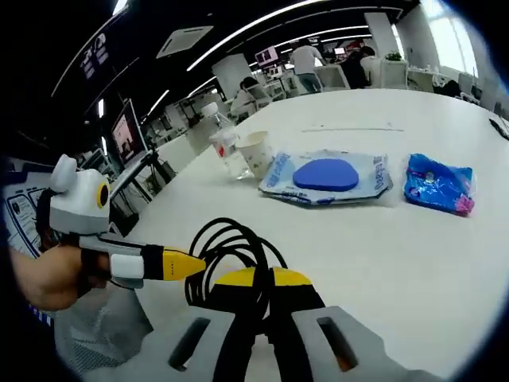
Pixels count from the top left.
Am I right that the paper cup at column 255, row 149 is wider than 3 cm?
yep
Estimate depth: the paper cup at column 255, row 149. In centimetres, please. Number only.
29.1
